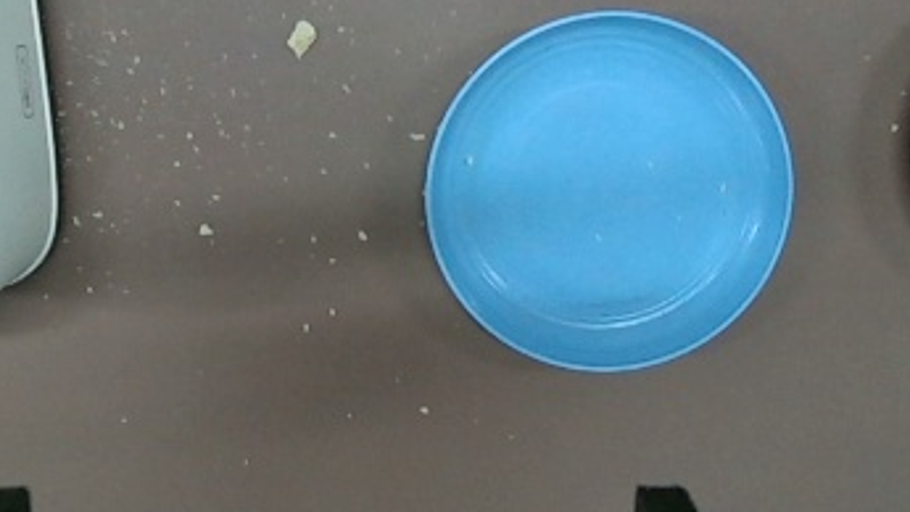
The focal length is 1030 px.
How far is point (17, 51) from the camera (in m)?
0.527
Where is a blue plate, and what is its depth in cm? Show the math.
Pixel: (613, 157)
Edge pixels: (447, 273), (773, 110)
Size in the image = sqrt((773 - 447)**2 + (273 - 110)**2) = 364 px
Real size ~ 19.9 cm
Depth = focal length * real size / size in the image = 1030 * 19.9 / 364 = 56.3 cm
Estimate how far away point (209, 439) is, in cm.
60.3
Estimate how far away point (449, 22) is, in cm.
56.8
